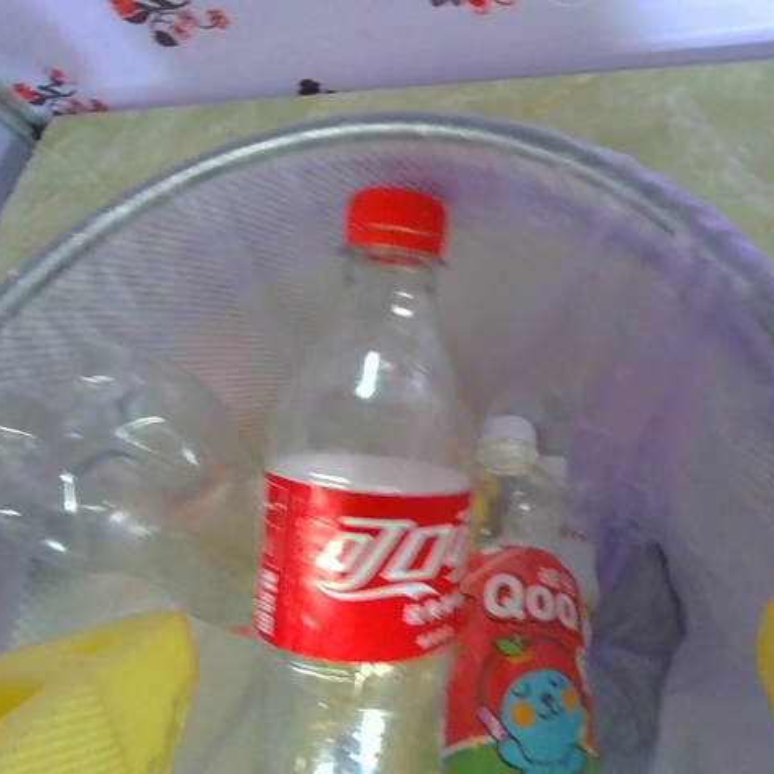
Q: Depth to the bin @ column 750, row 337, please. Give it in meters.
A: ~0.123 m
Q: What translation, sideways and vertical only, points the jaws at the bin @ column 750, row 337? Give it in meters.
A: right: 0.055 m, up: 0.029 m
